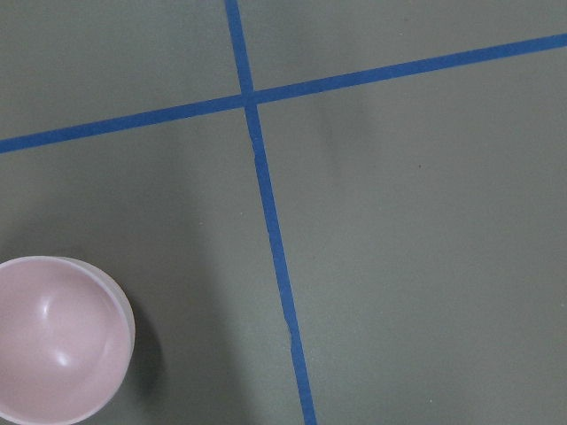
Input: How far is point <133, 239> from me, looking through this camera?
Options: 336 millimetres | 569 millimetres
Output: 336 millimetres
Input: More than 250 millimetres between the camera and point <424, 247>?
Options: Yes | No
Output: Yes
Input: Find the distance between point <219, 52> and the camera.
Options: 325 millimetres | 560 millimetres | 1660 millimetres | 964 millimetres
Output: 325 millimetres
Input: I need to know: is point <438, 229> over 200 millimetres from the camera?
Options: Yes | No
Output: Yes
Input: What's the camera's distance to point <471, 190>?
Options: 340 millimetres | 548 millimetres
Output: 340 millimetres
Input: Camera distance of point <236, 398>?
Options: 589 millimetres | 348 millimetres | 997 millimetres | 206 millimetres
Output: 348 millimetres
